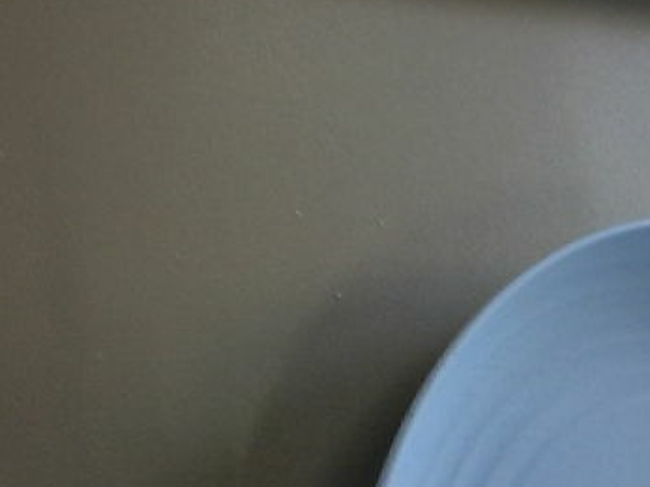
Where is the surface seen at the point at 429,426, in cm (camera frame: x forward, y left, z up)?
(20.0, -2.4, -4.2)

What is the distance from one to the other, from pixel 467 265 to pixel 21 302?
0.116 m

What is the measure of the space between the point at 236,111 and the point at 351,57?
38 millimetres

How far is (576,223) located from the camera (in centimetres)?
25.6

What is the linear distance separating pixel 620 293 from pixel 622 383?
1.04 inches

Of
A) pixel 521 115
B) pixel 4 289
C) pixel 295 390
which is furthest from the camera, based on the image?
pixel 521 115

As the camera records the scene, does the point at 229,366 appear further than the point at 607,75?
No

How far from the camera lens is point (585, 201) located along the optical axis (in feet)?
0.853

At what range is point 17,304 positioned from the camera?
0.191 metres

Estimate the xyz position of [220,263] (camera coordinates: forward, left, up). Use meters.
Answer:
(0.211, 0.025, -0.005)

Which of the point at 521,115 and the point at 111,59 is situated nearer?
the point at 111,59

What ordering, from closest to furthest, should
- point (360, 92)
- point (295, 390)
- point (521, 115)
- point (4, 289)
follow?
point (4, 289) < point (295, 390) < point (360, 92) < point (521, 115)

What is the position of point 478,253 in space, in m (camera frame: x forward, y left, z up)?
(0.241, -0.042, -0.003)

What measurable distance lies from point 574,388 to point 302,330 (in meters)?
0.075

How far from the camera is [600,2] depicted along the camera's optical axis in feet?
0.920

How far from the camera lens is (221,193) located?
21.4 cm

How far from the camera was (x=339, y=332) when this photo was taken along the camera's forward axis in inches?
8.64

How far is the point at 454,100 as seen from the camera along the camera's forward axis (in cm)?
24.8

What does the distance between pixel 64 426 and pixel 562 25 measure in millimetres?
188

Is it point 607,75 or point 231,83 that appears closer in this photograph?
point 231,83

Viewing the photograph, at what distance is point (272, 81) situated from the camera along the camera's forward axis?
226 mm

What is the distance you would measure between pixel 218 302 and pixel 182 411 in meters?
0.027

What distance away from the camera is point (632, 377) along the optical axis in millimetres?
241
